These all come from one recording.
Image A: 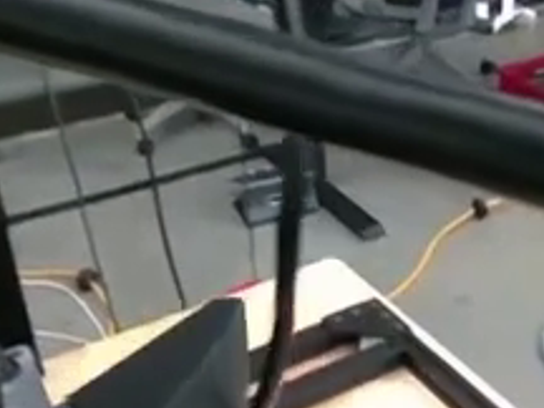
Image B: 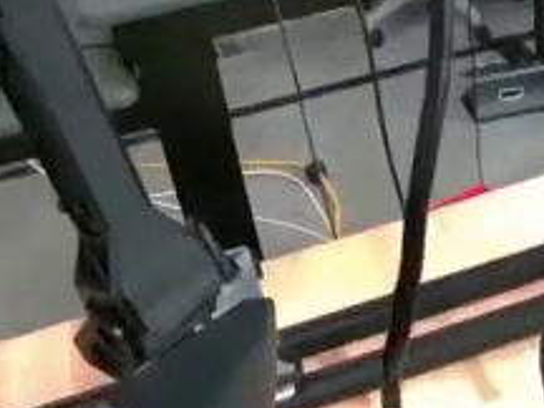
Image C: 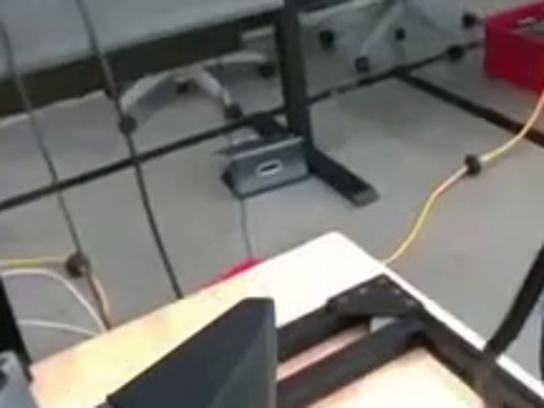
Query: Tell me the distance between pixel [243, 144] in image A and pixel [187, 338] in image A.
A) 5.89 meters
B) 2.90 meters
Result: B
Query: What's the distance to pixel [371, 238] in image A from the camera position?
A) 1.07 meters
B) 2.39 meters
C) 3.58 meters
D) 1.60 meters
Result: B
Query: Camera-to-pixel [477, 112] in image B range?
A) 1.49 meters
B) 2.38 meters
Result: B
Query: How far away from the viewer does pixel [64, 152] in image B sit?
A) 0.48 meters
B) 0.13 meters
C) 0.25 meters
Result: A
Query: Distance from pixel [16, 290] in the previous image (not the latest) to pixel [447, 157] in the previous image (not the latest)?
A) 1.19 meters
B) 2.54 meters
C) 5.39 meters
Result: A
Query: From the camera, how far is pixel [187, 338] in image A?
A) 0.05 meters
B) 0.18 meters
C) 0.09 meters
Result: C
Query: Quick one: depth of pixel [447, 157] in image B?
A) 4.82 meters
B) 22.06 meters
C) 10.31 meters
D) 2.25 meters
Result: D
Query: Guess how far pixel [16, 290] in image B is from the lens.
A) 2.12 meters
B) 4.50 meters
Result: A
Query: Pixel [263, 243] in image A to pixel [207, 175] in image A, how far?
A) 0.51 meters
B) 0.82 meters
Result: A
